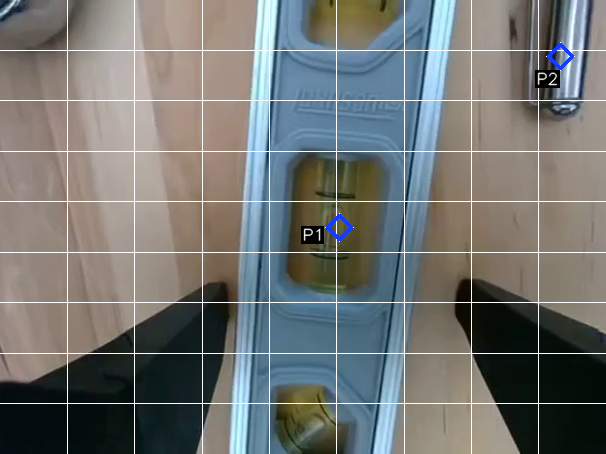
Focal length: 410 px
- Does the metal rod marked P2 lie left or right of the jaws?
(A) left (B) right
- B
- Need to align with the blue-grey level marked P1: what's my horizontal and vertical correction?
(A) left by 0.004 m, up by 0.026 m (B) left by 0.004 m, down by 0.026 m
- A
